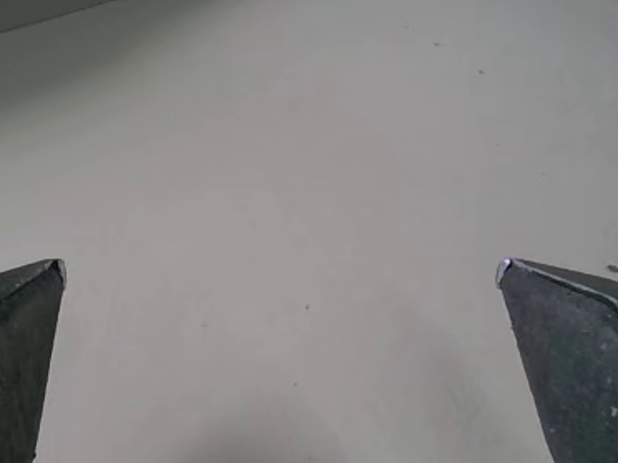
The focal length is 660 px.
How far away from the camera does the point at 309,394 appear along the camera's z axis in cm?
13.3

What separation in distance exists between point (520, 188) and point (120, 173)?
109 millimetres

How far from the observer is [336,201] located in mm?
177

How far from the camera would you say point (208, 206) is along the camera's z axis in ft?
0.556

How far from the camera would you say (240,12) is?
0.241 metres

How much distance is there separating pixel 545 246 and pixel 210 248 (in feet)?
0.274

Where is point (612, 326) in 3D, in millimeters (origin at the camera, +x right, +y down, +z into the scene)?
(35, 11, 79)

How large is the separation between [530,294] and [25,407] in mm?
72

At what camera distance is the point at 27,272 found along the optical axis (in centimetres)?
9.0

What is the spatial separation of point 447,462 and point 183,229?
82 millimetres

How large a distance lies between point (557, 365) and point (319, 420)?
5.2 cm

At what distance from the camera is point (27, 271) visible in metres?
0.091

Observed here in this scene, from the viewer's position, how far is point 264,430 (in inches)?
4.92

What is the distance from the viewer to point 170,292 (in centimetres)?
14.7

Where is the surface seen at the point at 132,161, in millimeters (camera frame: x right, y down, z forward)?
(-49, -19, 177)

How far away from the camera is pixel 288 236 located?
16.6cm

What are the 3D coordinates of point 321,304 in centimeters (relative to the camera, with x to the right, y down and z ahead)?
(0.3, 1.7, 15.0)

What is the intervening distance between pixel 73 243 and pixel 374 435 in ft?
0.272
